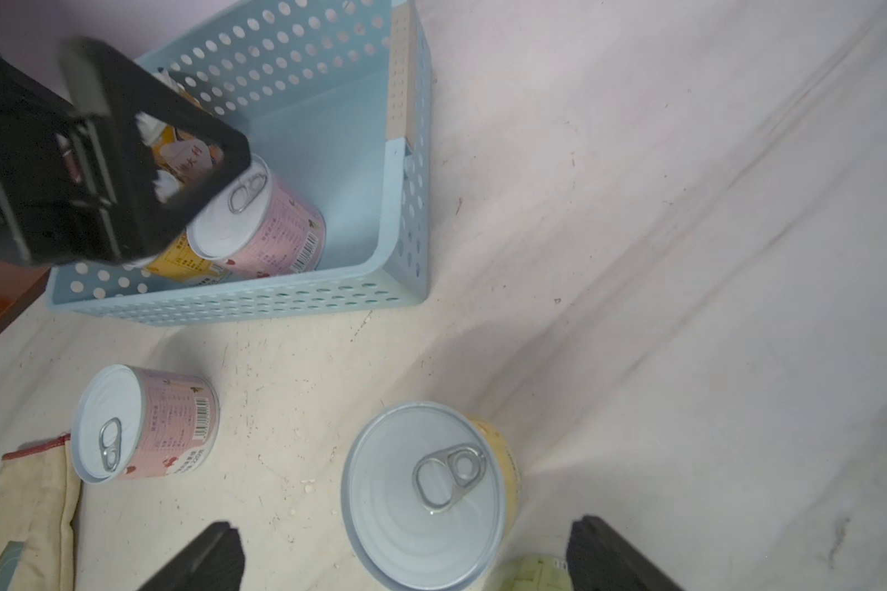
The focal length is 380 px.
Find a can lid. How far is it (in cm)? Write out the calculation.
Pixel: (424, 501)
Endpoints: (345, 525), (501, 476)
Size in the image = sqrt((501 - 345)**2 + (525 - 476)**2) = 164 px
Physical size ~ 7.4 cm
Distance = focal length * physical size / size in the image = 380 * 7.4 / 164 = 17.1 cm
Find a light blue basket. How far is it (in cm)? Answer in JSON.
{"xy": [312, 73], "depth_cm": 31.6}
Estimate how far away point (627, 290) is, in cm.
20.4
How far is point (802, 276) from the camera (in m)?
0.176
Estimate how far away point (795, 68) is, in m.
0.197
